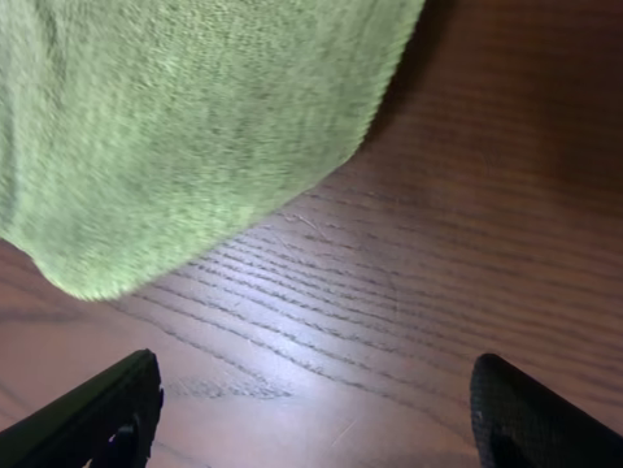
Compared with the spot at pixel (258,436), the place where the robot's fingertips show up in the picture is higher.
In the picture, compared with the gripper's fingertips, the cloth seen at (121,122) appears higher.
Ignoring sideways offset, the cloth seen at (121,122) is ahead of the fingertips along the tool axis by 3.8 in.
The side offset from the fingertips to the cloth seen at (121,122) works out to 3.0 in left.
